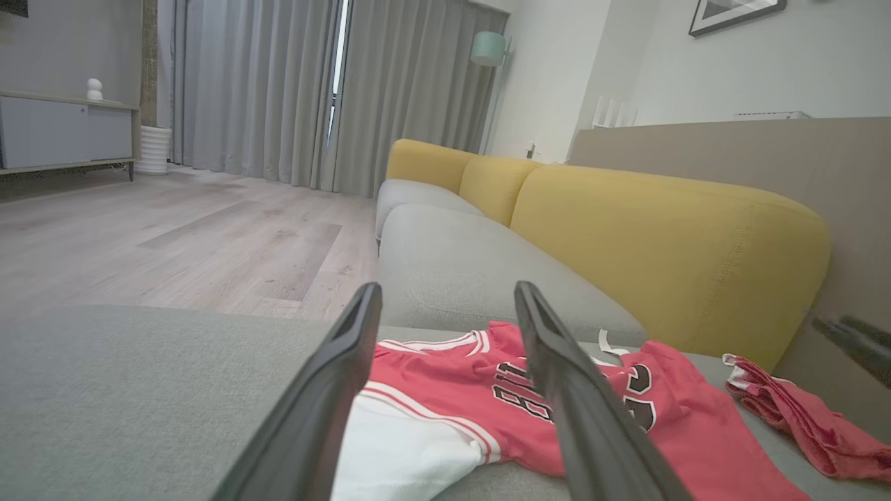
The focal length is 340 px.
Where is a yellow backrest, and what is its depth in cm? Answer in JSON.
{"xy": [704, 251], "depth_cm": 70.6}
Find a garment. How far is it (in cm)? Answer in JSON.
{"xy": [815, 423], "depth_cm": 34.2}
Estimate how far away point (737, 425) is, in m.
0.353
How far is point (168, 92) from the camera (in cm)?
291.2
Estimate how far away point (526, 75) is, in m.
2.610
